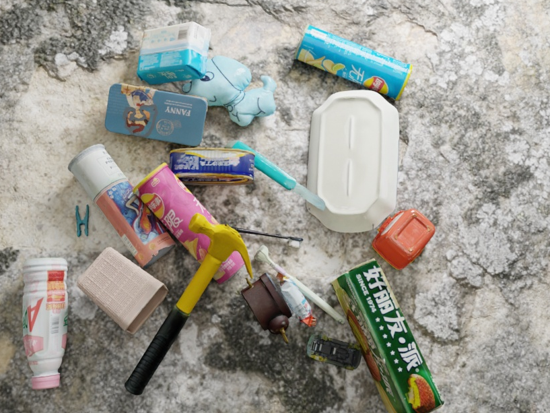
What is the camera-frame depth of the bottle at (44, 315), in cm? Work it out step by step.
Opposite edges: (44, 258), (44, 389)
Actual span across the line of sight ≈ 20.6 cm
Span in pixels = 389 − 258 = 131 px
Focal length ≈ 620 px
Depth = focal length × actual span / span in pixels = 620 × 20.6 / 131 = 97.5 cm
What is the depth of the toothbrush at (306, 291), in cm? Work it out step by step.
Opposite edges: (256, 251), (345, 319)
Actual span across the line of sight ≈ 19.0 cm
Span in pixels = √((345 − 256)² + (319 − 251)²) = 112 px
Depth = focal length × actual span / span in pixels = 620 × 19.0 / 112 = 105.2 cm
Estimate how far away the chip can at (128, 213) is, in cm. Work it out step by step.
Opposite edges: (80, 152), (159, 258)
Actual span across the line of sight ≈ 22.0 cm
Span in pixels = √((159 − 80)² + (258 − 152)²) = 132 px
Depth = focal length × actual span / span in pixels = 620 × 22.0 / 132 = 103.3 cm
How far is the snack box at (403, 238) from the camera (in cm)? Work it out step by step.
Opposite edges: (422, 214), (383, 259)
Actual span across the line of sight ≈ 10.1 cm
Span in pixels = √((422 − 383)² + (259 − 214)²) = 60 px
Depth = focal length × actual span / span in pixels = 620 × 10.1 / 60 = 104.4 cm
